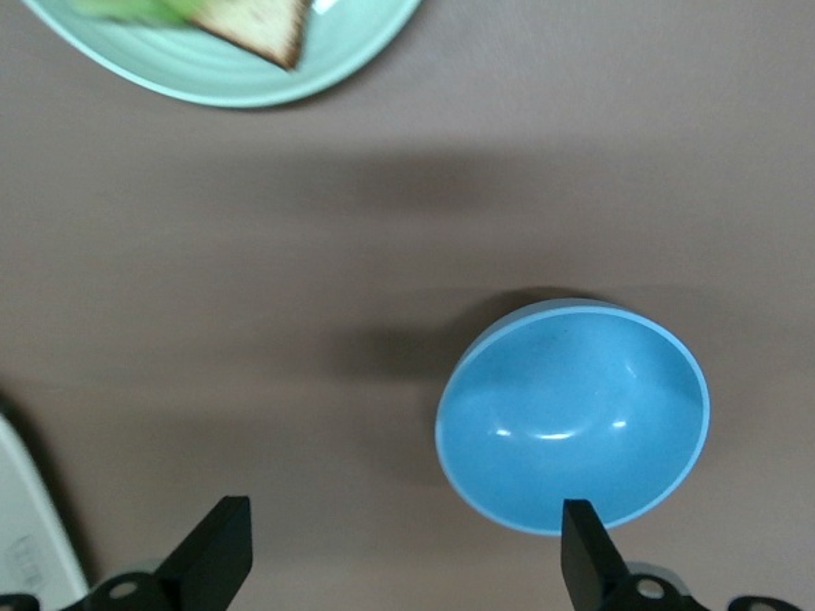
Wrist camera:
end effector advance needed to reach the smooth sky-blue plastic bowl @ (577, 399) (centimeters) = 14
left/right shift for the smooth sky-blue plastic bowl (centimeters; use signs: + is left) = -9
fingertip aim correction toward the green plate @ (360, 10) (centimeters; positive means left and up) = 3, 19
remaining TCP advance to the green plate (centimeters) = 9
